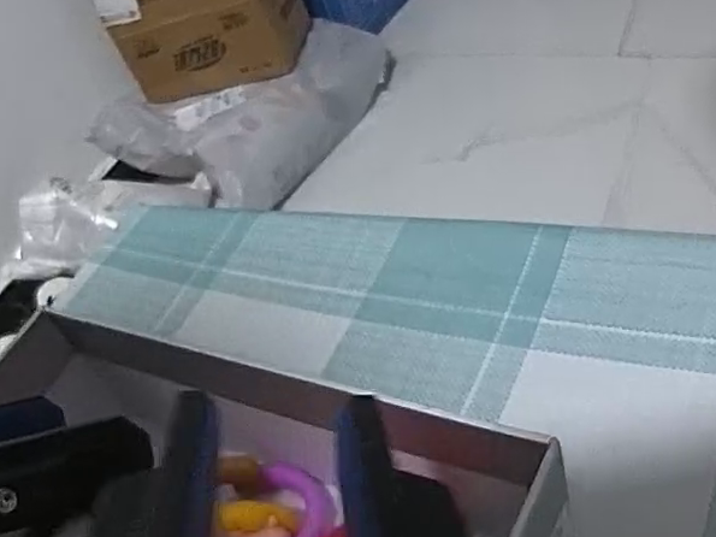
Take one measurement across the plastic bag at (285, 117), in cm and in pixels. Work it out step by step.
Actual size ≈ 40.2 cm
Edge pixels: (147, 173), (383, 79)
Apparent size = √((383 - 147)² + (173 - 79)²) = 254 px
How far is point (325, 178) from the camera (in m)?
1.094
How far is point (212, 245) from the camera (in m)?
0.346
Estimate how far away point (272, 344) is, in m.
0.284
